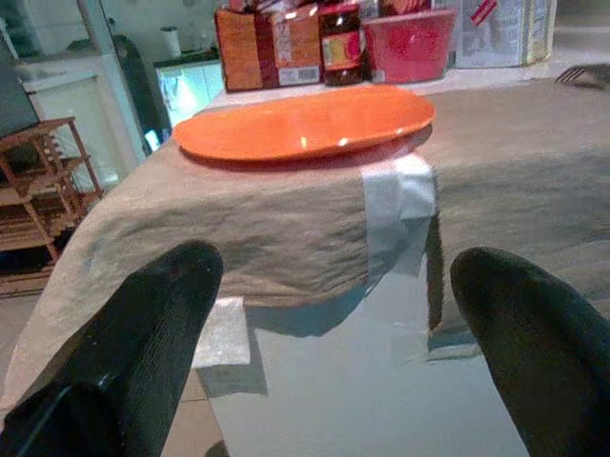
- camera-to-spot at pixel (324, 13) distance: 55.3 centimeters.
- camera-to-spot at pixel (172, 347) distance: 7.2 centimeters.
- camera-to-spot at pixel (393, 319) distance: 33.3 centimeters.
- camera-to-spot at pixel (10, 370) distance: 26.0 centimeters.
